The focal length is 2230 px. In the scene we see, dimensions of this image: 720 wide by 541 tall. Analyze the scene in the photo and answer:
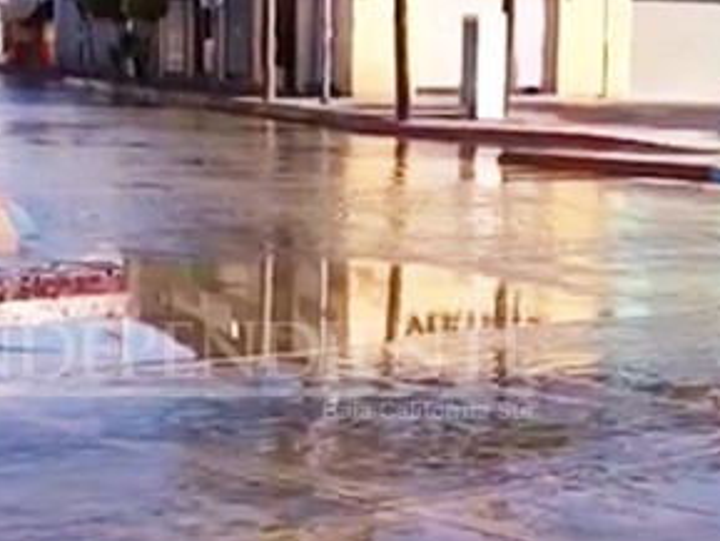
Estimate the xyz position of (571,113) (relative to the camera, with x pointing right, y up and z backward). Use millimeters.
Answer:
(4256, 3159, -45516)

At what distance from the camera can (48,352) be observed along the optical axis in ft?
42.3

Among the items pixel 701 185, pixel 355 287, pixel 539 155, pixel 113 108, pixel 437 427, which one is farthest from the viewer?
pixel 113 108

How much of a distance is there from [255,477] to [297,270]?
825 centimetres

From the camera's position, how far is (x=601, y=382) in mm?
12171

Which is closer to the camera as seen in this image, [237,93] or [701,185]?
[701,185]

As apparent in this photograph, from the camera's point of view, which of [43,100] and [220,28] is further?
[220,28]

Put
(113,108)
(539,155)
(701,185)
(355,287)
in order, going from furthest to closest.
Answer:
(113,108), (539,155), (701,185), (355,287)

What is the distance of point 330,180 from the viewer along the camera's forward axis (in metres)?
27.9

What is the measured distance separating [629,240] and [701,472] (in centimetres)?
1089

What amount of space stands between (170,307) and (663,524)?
6.91 metres

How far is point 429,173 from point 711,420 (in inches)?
738

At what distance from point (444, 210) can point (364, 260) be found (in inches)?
207

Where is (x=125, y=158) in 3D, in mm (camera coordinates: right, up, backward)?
(-3328, 1596, -31572)

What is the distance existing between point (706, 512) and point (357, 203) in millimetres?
15535

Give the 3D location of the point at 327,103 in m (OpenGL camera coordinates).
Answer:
(-0.74, 3.74, -50.23)

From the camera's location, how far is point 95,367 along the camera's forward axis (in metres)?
12.4

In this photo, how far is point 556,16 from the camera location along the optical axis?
5533cm

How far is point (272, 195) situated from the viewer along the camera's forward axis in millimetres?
25125

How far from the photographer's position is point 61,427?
34.3ft

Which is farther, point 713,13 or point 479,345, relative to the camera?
point 713,13

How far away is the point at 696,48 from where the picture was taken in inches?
2252

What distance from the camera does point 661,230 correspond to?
21730mm
